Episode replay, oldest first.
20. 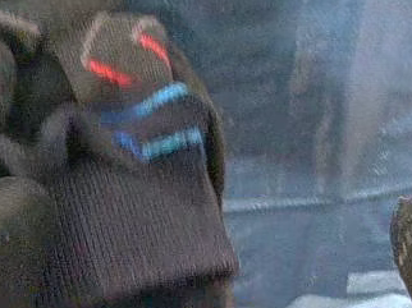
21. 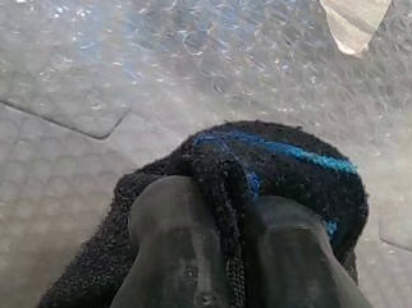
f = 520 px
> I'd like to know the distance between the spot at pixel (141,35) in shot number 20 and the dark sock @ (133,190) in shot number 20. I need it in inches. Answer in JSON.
{"value_in": 2.2}
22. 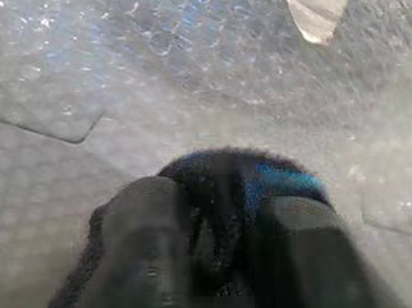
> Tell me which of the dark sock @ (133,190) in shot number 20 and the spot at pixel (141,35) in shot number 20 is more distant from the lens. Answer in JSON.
{"value": "spot at pixel (141,35) in shot number 20"}
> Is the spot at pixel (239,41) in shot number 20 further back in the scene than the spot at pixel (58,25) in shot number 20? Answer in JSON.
{"value": true}
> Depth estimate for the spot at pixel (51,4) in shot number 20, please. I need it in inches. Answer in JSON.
{"value_in": 6.0}
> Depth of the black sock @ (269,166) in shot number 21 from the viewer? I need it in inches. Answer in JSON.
{"value_in": 3.8}
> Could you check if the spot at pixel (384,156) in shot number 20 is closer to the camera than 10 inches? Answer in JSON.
{"value": false}
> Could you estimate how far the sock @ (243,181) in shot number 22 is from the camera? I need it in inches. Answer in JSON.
{"value_in": 3.6}
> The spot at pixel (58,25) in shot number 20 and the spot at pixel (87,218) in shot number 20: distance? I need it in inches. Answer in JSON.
{"value_in": 2.5}
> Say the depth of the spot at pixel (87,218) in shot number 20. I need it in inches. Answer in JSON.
{"value_in": 4.6}
